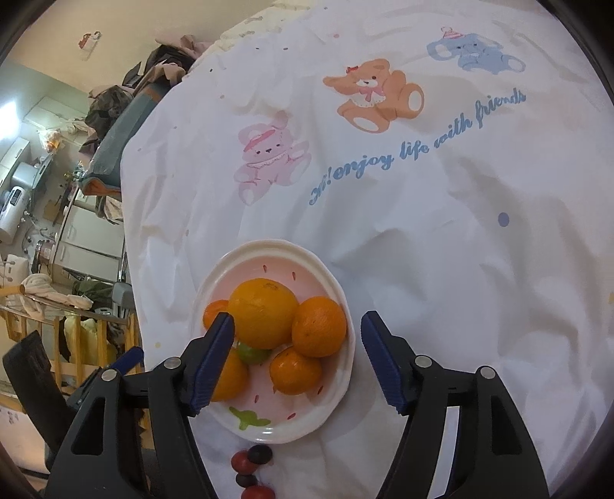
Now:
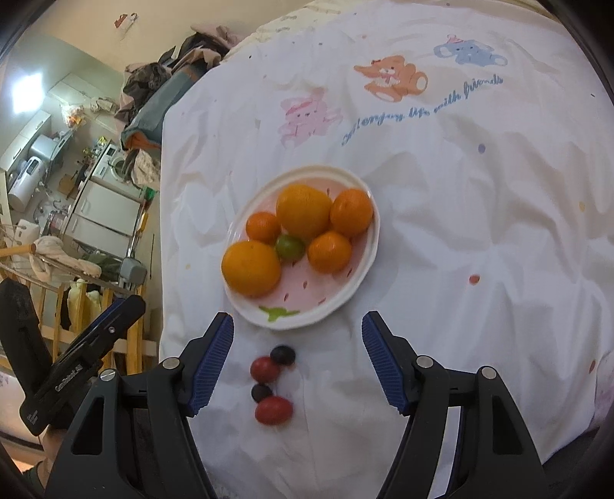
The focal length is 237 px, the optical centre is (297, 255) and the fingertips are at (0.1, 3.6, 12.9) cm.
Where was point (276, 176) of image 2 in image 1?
[234, 249]
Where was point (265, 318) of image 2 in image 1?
[236, 423]
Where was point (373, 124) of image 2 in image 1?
[351, 176]
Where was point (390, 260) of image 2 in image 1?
[367, 381]
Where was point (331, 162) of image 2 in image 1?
[296, 232]
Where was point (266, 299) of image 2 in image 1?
[235, 400]
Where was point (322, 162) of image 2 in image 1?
[286, 233]
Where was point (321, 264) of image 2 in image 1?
[287, 387]
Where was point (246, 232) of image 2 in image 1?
[204, 326]
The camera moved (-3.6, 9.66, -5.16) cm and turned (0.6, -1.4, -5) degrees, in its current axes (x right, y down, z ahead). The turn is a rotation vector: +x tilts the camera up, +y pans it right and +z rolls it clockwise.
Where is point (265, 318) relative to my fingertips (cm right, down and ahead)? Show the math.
In image 1: (236, 423)
Lens distortion: too large to triangulate
Depth ~ 23.5 cm
Right of the camera ~ -3.2 cm
Down from the camera ~ 6.4 cm
Offset = (right, down, depth) - fingertips = (-3.2, 6.4, 23.5) - (0.1, 3.6, 12.9) = (-3.3, 2.8, 10.6) cm
Would the fingertips close on that exact spot? no
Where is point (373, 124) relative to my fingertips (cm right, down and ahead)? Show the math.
In image 1: (351, 176)
Lens distortion: too large to triangulate
Depth ~ 24.4 cm
Right of the camera ~ 9.2 cm
Down from the camera ~ -15.9 cm
Offset = (right, down, depth) - fingertips = (9.2, -15.9, 24.4) - (0.1, 3.6, 12.9) = (9.1, -19.5, 11.5) cm
Would the fingertips close on that exact spot? no
